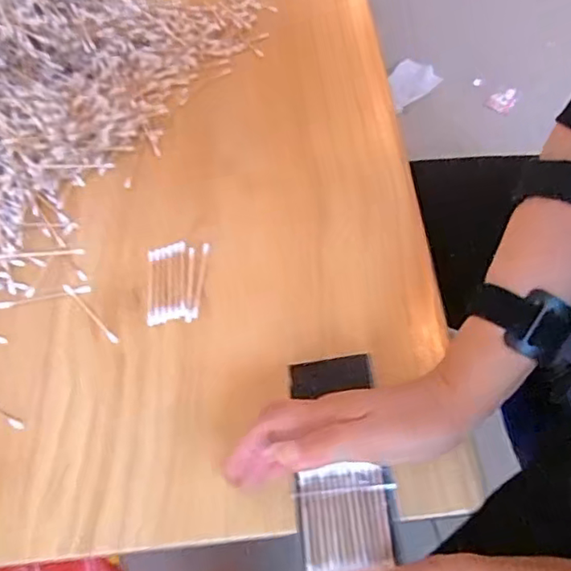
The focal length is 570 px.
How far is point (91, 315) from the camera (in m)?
0.438
